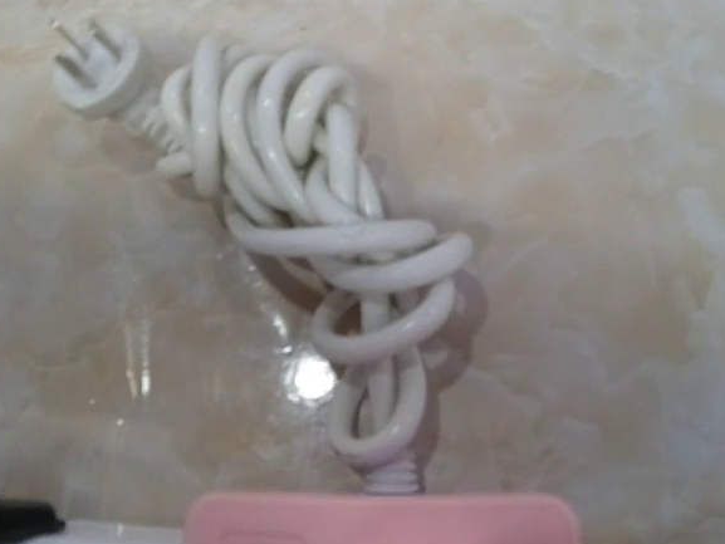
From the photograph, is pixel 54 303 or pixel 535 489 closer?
pixel 535 489

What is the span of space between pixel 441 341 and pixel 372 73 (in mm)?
97

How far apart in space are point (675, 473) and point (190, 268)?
157mm

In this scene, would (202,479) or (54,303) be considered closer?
(202,479)

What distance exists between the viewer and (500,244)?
19.2 centimetres

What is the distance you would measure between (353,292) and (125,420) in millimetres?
83

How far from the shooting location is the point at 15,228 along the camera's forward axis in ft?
0.69

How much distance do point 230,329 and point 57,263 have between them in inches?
2.69

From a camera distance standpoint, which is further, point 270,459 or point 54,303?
point 54,303

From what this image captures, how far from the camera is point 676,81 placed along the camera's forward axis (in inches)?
8.09

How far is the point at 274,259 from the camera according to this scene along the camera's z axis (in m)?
0.20

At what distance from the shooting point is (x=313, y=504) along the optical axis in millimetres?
92

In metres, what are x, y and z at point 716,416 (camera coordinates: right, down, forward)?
(0.102, 0.041, 0.168)

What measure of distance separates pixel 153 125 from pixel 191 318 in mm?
64

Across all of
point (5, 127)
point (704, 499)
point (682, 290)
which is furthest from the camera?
point (5, 127)

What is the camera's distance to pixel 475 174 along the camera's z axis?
0.20m

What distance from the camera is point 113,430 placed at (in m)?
0.18

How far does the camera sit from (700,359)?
17.4 centimetres

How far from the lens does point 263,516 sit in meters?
0.09

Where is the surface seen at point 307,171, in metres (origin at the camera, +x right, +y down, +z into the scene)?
(-0.015, -0.028, 0.177)

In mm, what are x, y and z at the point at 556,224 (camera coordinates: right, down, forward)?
(59, -15, 192)

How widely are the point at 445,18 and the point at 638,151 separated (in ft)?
0.28

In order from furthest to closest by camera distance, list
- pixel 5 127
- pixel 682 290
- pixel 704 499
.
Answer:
pixel 5 127
pixel 682 290
pixel 704 499
